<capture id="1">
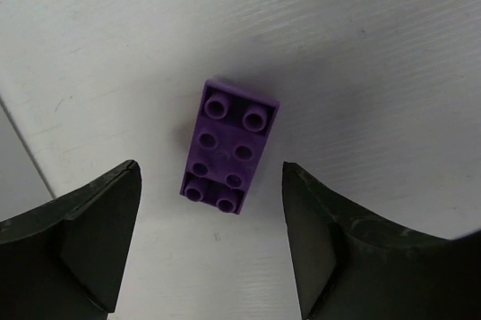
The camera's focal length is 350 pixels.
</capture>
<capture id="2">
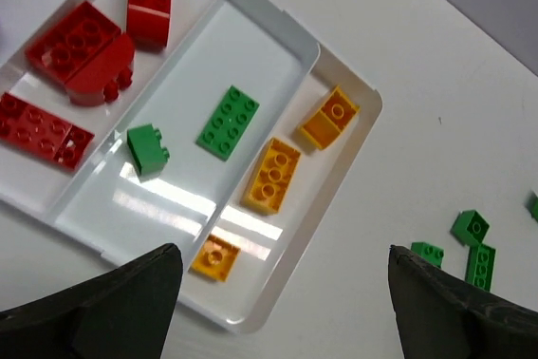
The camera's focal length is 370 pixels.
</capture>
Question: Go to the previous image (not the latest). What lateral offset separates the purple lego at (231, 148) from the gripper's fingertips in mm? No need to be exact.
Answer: right 9

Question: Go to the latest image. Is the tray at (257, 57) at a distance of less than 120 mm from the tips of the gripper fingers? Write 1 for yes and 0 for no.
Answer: 0

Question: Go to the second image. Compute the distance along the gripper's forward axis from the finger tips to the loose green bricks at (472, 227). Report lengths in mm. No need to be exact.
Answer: 186

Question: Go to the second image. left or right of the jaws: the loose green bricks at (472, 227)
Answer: right

